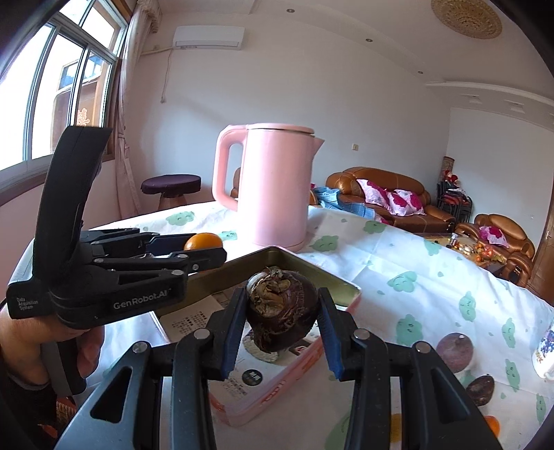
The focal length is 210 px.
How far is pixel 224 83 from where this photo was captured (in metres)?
1.87

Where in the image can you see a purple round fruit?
(454, 351)

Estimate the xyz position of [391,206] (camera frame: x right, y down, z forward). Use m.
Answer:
(1.370, -0.397, 2.332)

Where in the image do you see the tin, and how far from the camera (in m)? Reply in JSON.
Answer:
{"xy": [305, 265], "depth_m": 0.289}

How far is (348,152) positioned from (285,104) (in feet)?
3.54

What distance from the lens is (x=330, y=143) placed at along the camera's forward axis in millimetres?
2550

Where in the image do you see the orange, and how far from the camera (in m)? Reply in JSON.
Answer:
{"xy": [203, 241], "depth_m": 0.181}

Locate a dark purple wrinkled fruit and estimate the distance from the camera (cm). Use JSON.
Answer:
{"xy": [281, 308], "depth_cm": 9.8}

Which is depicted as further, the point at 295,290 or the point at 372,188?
the point at 372,188

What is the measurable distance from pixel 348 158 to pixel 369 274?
274.5 cm

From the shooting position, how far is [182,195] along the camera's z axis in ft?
6.05

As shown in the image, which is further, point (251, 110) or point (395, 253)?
point (251, 110)

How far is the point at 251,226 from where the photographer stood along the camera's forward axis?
1.270 ft

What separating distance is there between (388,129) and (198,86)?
274.0cm

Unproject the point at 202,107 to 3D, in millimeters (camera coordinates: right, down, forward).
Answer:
(-855, -1448, 1921)

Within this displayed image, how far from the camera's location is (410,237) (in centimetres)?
37.8

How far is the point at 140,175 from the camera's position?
78.40 inches

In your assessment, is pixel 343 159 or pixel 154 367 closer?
pixel 154 367

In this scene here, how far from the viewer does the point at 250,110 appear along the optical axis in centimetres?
209.9

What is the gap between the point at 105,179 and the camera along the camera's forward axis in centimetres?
147.9

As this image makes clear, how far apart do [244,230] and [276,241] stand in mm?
67
